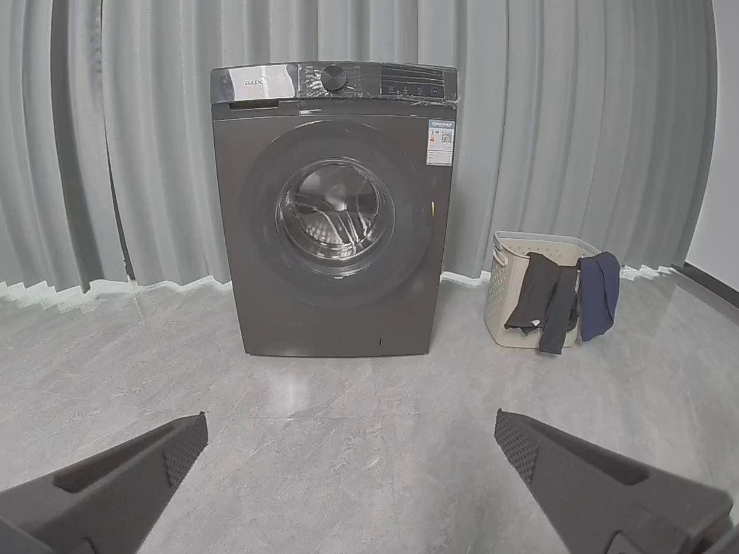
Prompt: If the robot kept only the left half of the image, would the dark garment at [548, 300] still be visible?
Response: no

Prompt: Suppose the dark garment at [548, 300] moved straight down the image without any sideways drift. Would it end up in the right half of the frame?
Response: yes

